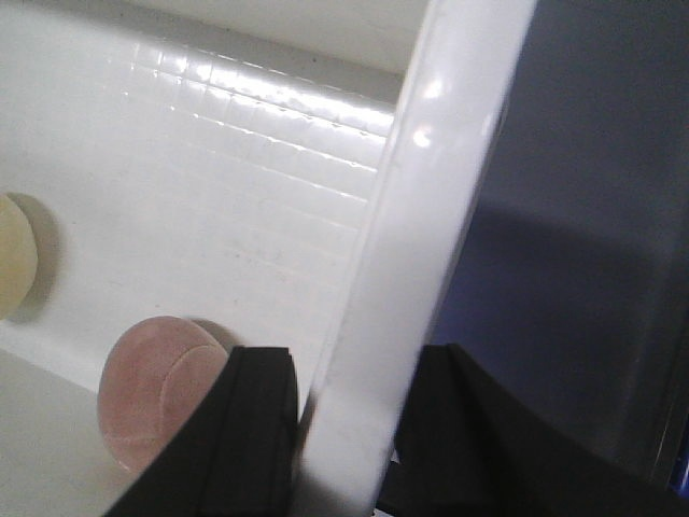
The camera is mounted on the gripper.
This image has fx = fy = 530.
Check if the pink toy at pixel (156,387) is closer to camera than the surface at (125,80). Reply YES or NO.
YES.
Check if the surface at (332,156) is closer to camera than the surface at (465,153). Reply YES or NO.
NO.
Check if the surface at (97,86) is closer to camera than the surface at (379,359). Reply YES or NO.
NO.
